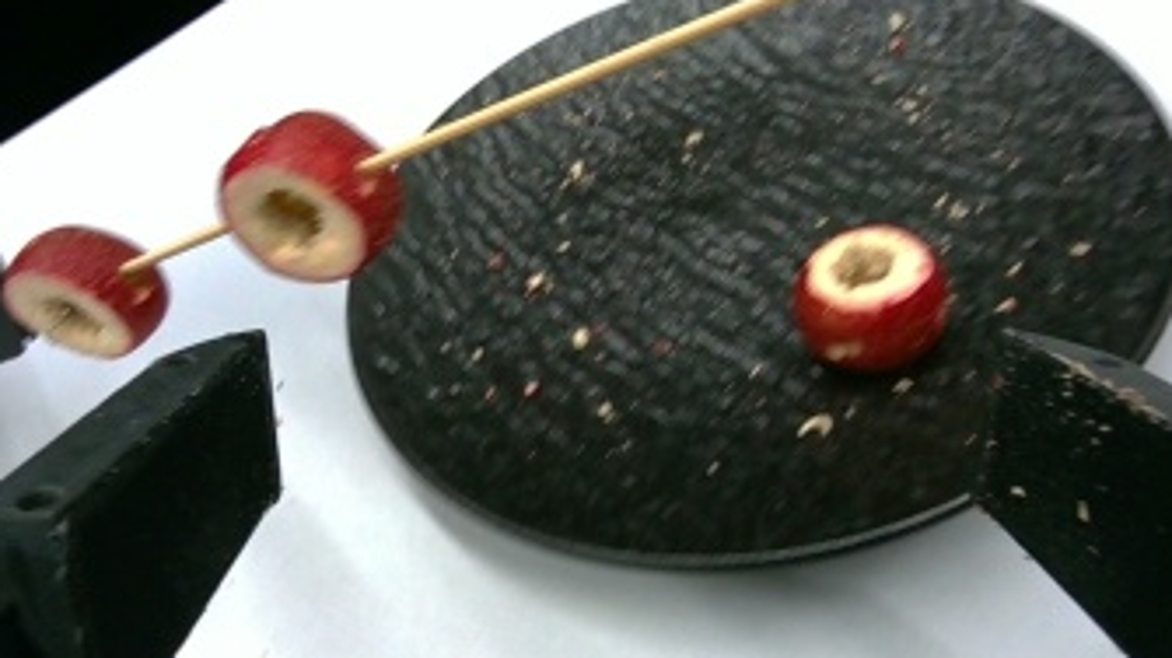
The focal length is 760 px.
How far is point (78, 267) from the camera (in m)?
0.151
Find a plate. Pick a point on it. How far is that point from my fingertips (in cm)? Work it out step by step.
Where the fingertips would meet: at (614, 348), depth ≈ 11.2 cm
Plate: at (627, 334), depth ≈ 19.5 cm
Forward = object depth − fingertip depth = 19.5 − 11.2 = 8.3 cm
Right of the fingertips ≈ 1.0 cm
Down from the fingertips ≈ 0.2 cm
Total distance = √(forward² + right² + down²) = √(8.3² + 1.0² + 0.2²) = 8.4 cm
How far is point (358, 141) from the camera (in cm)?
14.0
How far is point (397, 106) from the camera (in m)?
0.330
